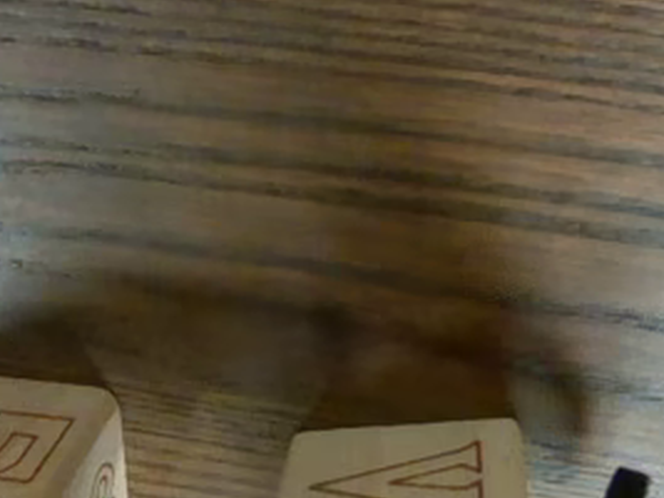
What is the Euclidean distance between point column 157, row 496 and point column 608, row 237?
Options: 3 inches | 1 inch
3 inches
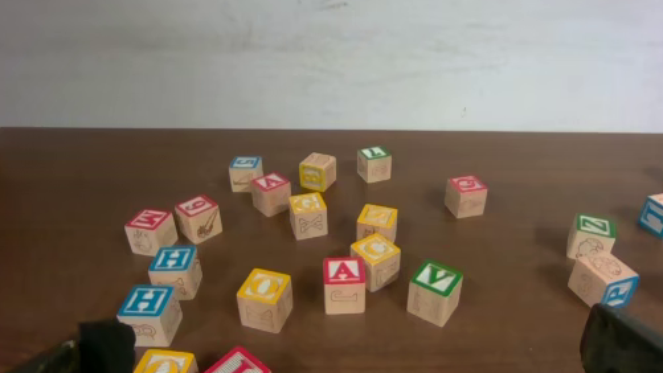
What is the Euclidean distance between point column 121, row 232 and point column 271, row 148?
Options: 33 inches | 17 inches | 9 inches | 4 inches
9 inches
